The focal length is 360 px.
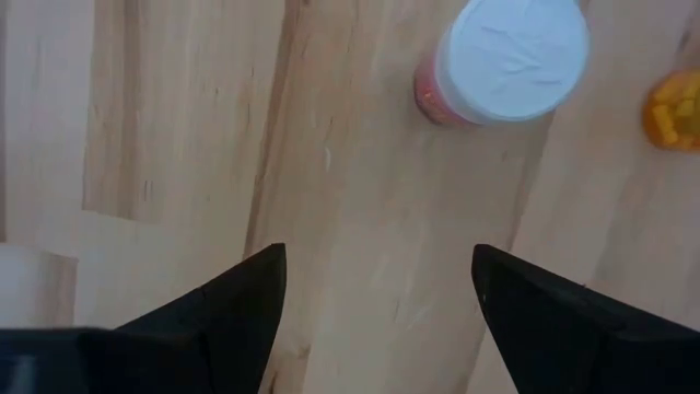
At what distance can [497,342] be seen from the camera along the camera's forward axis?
9.2 centimetres

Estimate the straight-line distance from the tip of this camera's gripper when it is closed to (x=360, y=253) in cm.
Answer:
8.5

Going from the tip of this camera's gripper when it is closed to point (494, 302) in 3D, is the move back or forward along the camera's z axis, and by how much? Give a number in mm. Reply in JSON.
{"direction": "back", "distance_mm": 17}

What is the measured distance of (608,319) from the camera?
62 mm

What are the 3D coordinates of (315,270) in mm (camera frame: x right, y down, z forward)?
(-20, 39, 196)

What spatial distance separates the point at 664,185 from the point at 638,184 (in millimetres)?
13

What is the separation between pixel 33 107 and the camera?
0.599 ft

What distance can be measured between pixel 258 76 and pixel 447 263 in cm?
14.0

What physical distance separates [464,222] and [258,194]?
0.111 metres

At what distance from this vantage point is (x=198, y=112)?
18.2 centimetres

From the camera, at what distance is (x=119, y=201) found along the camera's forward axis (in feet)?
0.625

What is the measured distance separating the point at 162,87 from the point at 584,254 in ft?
0.787

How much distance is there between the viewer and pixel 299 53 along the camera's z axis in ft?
0.575

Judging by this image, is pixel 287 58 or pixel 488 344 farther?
pixel 488 344

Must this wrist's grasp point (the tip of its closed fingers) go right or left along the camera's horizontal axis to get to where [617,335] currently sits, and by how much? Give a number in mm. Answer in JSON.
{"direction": "right", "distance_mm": 33}

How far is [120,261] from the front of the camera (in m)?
0.196

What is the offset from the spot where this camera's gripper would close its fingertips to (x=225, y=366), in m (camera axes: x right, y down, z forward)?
(-0.034, 0.012, -0.044)

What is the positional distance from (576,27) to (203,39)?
0.526 ft

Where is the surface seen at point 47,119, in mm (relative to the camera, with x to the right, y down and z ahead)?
(-160, -42, 183)

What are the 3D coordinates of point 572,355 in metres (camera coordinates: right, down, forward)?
(0.042, 0.029, 0.066)

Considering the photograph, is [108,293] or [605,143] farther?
[108,293]

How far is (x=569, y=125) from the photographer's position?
0.178 metres

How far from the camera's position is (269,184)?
0.616ft

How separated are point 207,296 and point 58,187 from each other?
0.180 m
